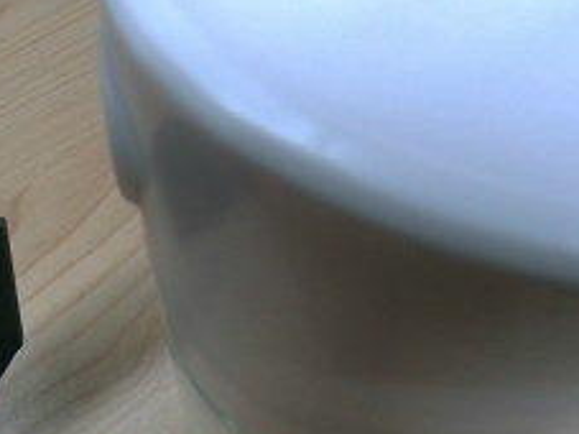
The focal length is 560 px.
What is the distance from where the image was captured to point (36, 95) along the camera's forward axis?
0.190 metres

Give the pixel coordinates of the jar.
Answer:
[401,248]

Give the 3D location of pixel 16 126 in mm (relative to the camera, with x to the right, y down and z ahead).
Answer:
(-93, -31, 181)

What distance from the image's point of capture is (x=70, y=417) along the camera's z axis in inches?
5.19

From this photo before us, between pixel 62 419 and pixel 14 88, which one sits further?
pixel 14 88

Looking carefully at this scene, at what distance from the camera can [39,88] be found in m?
0.192

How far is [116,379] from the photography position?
139 millimetres

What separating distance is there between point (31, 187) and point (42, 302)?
41 millimetres

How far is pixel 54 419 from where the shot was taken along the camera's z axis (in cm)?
13.1

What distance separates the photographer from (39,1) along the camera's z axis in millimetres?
218

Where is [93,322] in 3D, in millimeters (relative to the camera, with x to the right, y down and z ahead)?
(-54, 29, 147)

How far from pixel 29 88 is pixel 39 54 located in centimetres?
1.7

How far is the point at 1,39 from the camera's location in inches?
8.02

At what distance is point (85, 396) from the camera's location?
0.135 metres

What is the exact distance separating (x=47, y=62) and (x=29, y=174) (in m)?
0.052

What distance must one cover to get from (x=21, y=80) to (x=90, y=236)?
74 millimetres
